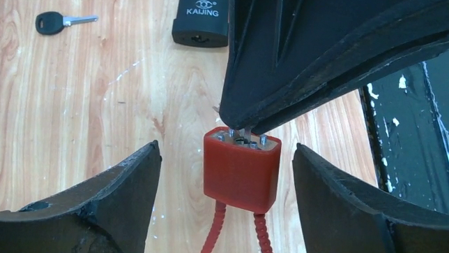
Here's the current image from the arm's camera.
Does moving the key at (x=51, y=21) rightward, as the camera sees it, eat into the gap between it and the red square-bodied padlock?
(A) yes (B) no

A

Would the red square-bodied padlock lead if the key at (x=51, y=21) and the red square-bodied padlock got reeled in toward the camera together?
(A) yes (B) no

A

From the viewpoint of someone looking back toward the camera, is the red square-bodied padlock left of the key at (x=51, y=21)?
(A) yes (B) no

A

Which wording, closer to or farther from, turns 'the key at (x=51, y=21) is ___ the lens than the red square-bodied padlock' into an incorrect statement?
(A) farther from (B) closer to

B

